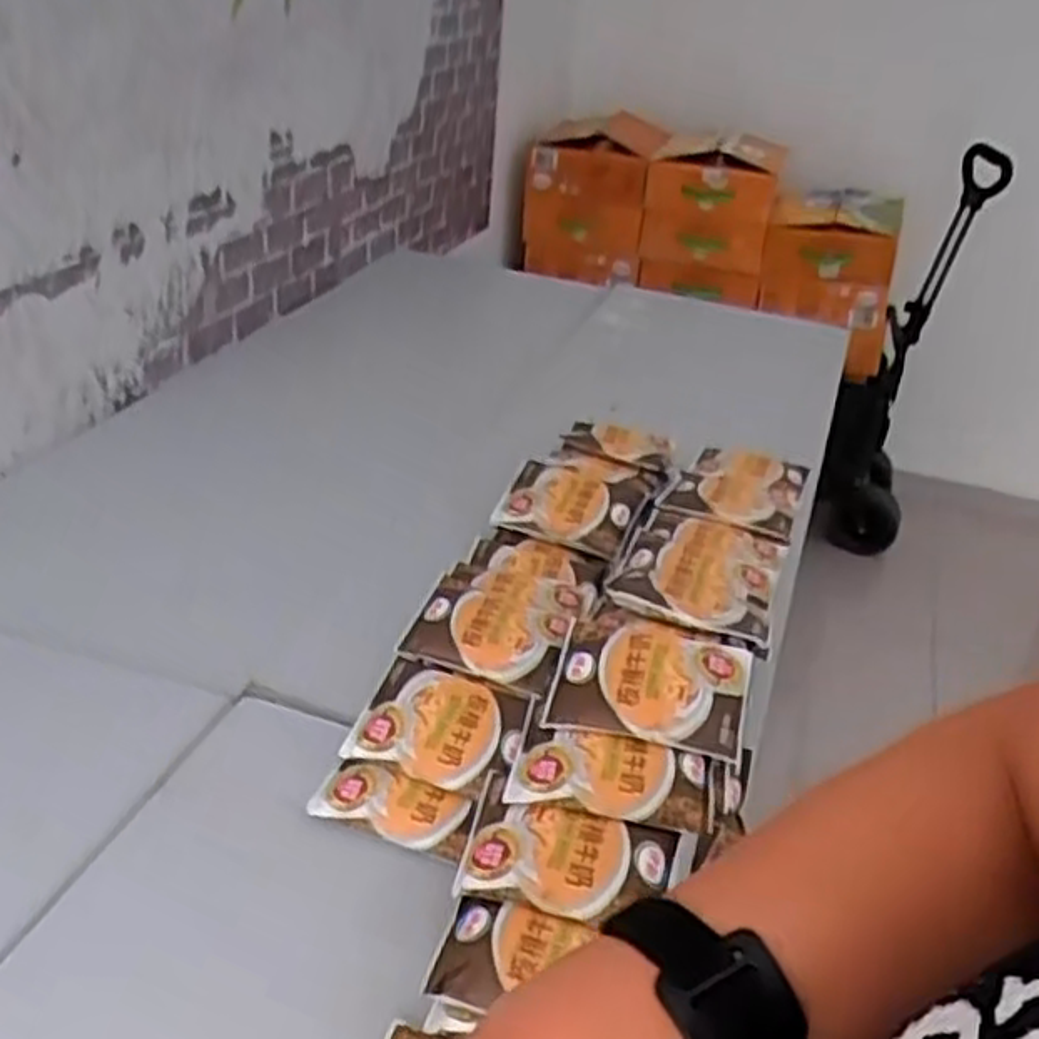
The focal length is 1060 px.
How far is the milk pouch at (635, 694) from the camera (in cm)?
74.8
